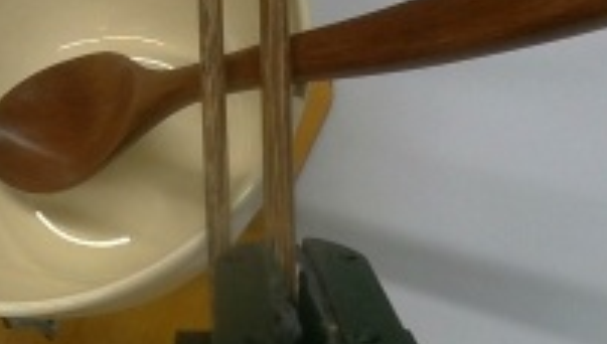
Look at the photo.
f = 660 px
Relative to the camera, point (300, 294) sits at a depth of 9.5 cm.
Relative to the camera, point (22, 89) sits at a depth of 19.4 cm.
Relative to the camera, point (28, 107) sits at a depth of 19.0 cm.
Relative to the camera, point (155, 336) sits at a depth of 18.4 cm.
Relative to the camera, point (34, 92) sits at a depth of 19.2 cm.
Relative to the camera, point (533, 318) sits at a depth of 19.0 cm.
